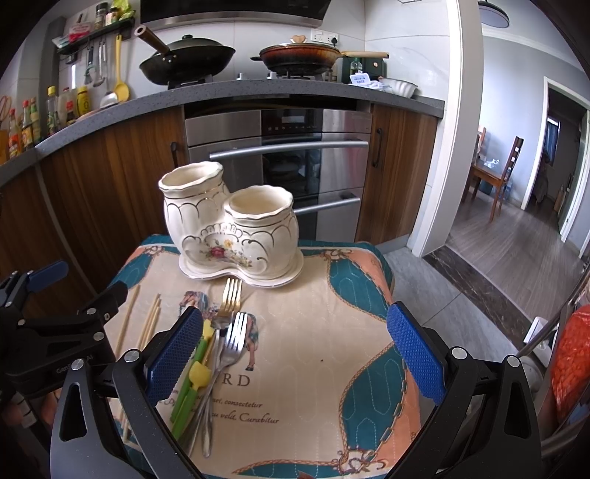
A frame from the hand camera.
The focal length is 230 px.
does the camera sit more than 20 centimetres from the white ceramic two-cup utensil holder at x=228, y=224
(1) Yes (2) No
(1)
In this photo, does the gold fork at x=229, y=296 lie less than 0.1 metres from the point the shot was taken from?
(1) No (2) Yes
(1)
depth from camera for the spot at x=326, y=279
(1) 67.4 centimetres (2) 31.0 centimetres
(2)
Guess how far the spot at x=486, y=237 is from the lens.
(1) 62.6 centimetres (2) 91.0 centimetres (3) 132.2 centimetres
(3)
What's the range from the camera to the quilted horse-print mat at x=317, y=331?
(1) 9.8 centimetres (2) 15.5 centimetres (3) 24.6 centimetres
(3)
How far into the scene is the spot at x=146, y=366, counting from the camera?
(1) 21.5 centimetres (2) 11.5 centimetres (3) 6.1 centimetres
(3)
